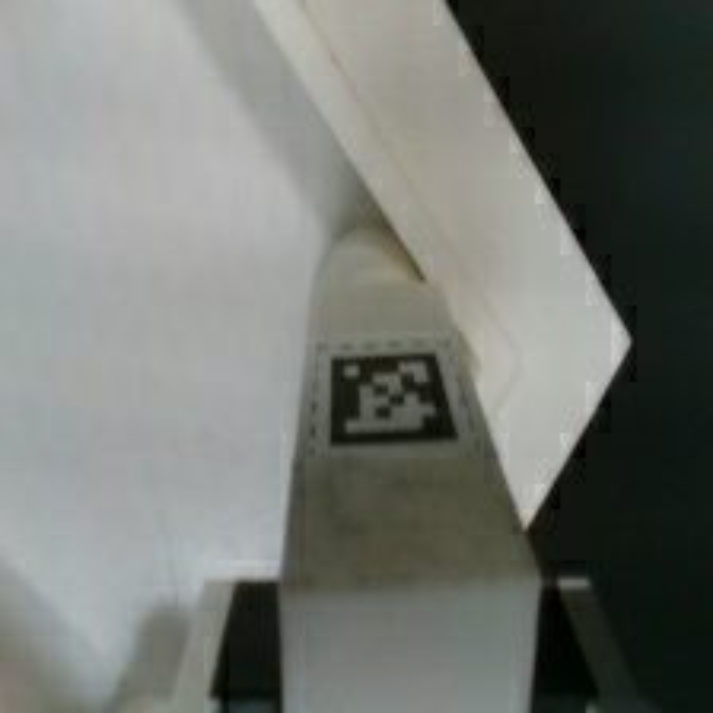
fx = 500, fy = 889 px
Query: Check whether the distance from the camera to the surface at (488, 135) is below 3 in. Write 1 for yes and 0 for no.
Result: 0
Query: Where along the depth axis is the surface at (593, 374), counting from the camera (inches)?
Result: 5.1 in.
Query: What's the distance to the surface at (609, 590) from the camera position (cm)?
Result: 17.5 cm.
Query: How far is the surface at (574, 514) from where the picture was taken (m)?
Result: 0.168 m.
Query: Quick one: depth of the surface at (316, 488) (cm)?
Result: 6.7 cm.
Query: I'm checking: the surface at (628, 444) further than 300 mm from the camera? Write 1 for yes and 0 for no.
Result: 0
